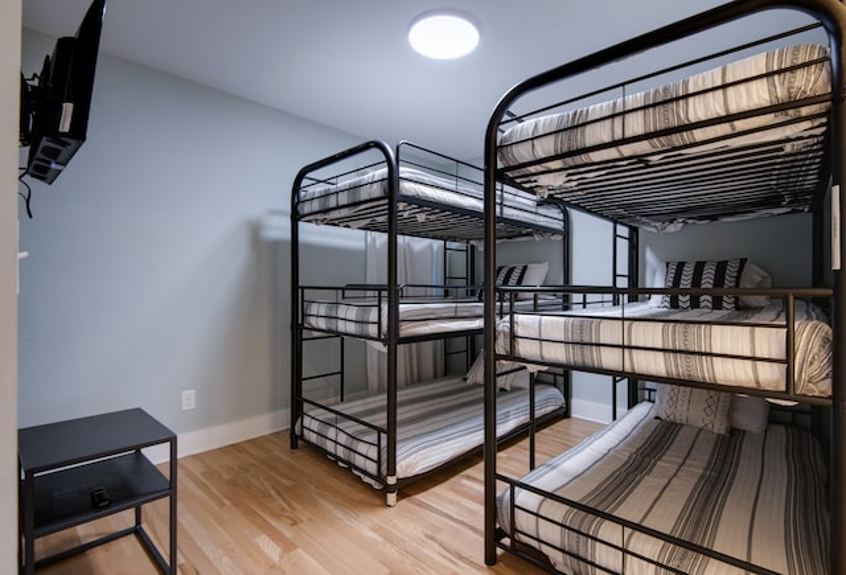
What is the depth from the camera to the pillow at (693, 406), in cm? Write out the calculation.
Edges: (655, 402), (729, 413)
True span across the line of sight: about 38.7 cm
Apparent span = sqrt((729 - 655)^2 + (413 - 402)^2) = 75 px
Focal length: about 410 px
Depth = focal length * true span / apparent span = 410 * 38.7 / 75 = 211.6 cm
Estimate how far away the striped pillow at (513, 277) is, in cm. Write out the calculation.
Edges: (496, 272), (526, 272)
True span across the line of sight: about 24.4 cm
Apparent span = 526 - 496 = 30 px
Depth = focal length * true span / apparent span = 410 * 24.4 / 30 = 333.5 cm
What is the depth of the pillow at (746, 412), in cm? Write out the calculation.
Edges: (729, 414), (769, 414)
True span across the line of sight: about 20.2 cm
Apparent span = 769 - 729 = 40 px
Depth = focal length * true span / apparent span = 410 * 20.2 / 40 = 207.1 cm
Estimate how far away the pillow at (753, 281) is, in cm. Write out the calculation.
Edges: (755, 263), (755, 307)
True span across the line of sight: about 24.1 cm
Apparent span = 307 - 263 = 44 px
Depth = focal length * true span / apparent span = 410 * 24.1 / 44 = 224.6 cm
